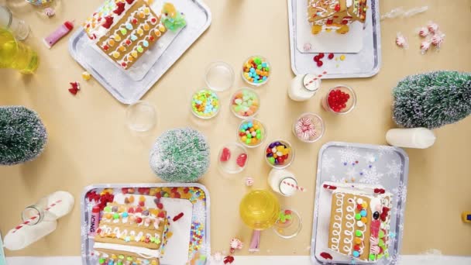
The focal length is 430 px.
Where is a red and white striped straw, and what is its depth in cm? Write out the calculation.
Location: (35, 217)
Endpoints: (12, 232), (61, 200)
Apparent size = √((61 - 12)² + (232 - 200)²) = 59 px
Real size ≈ 13.0 cm
Depth = focal length · real size / apparent size = 430 · 13.0 / 59 = 94.7 cm
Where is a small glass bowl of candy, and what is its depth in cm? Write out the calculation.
Location: (339, 100)
Endpoints: (322, 104), (355, 95)
Apparent size = √((355 - 322)² + (104 - 95)²) = 34 px
Real size ≈ 8.3 cm
Depth = focal length · real size / apparent size = 430 · 8.3 / 34 = 105.0 cm
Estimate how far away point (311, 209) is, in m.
1.051
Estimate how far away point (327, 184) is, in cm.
103.8
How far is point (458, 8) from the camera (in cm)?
106.8
